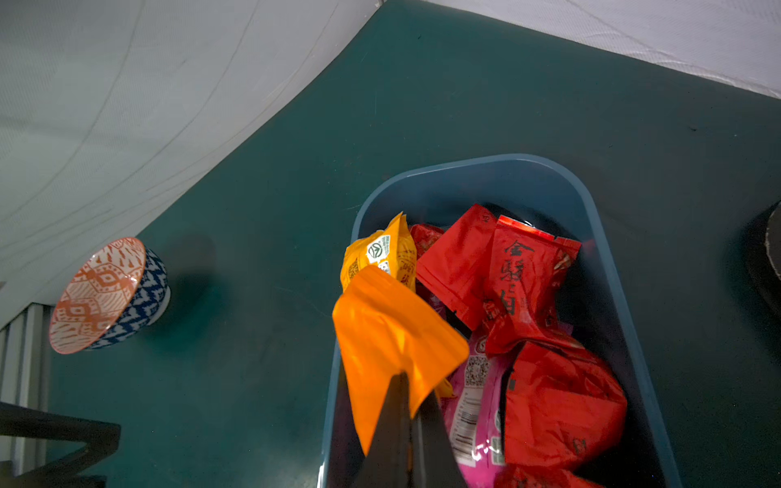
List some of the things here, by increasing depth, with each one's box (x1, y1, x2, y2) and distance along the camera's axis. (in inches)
- red tea packet: [505, 341, 627, 470], 5.3 in
- pink packet: [442, 327, 513, 488], 5.7 in
- yellow packet: [340, 213, 417, 292], 6.2 in
- red tea packet: [484, 216, 582, 354], 6.7 in
- red tea packet: [417, 205, 497, 331], 7.6 in
- pink packet: [416, 281, 447, 320], 8.1 in
- blue plastic bin: [319, 154, 682, 488], 8.2 in
- red tea packet: [410, 224, 445, 259], 8.9 in
- patterned ceramic bowl: [49, 237, 170, 354], 13.1 in

